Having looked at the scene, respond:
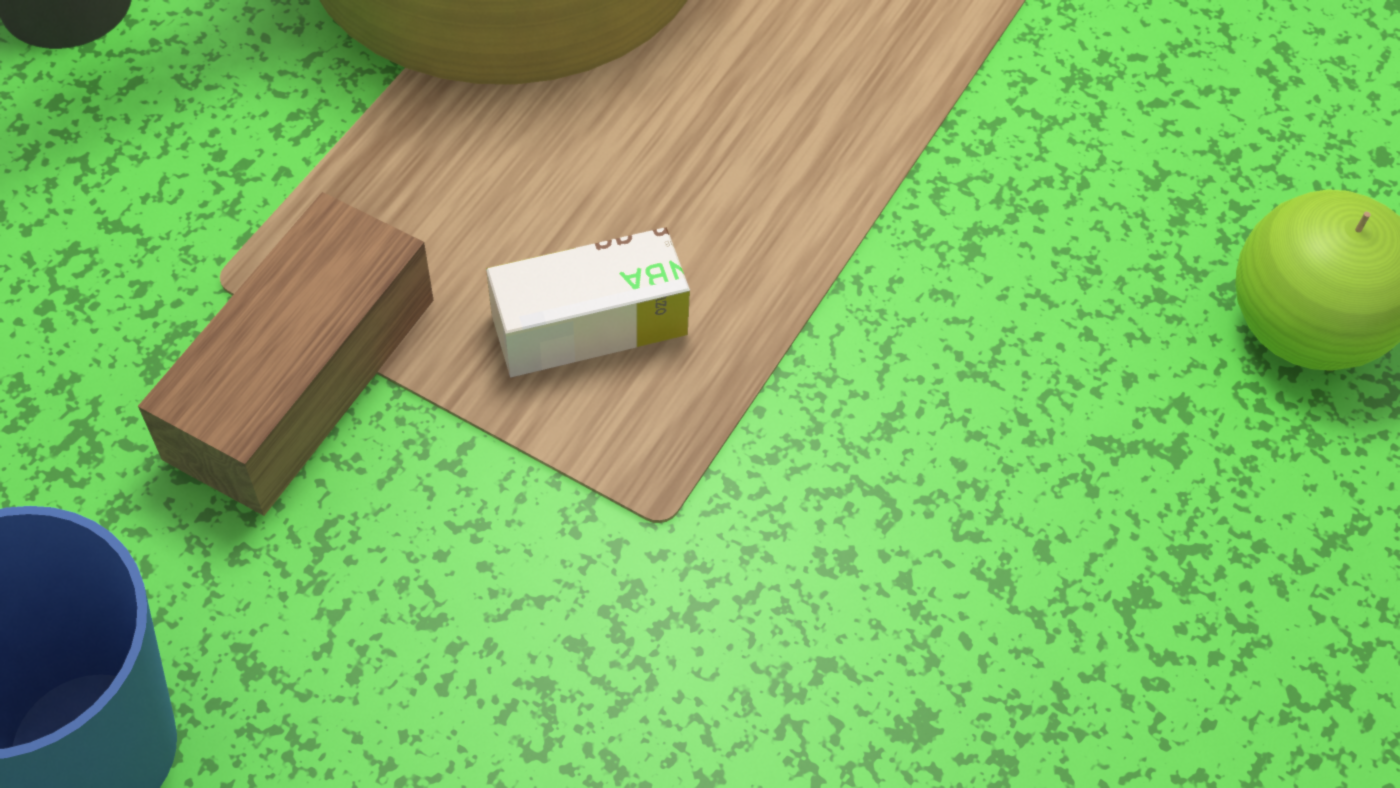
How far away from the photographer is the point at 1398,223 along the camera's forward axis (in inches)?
27.99

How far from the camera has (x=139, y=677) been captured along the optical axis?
1.850 feet

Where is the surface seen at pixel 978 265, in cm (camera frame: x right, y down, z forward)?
(11.9, -5.5, 77.1)

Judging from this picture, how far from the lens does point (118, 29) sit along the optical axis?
0.83 metres

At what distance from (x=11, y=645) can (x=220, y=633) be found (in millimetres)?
76

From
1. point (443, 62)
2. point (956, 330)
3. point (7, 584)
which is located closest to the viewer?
point (7, 584)

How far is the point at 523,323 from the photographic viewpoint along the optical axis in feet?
2.31

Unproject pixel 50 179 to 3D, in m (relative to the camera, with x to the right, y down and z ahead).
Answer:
(-0.280, -0.093, 0.779)

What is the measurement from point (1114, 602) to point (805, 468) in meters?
0.13

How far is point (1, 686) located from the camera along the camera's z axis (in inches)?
24.79

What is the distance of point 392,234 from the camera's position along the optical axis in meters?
0.72

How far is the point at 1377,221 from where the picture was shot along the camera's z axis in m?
0.71

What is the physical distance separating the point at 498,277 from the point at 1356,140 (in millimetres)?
395

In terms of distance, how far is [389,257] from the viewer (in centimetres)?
71.1

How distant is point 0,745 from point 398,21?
345mm

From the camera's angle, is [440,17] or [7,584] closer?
[7,584]

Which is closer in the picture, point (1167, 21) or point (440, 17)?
point (440, 17)
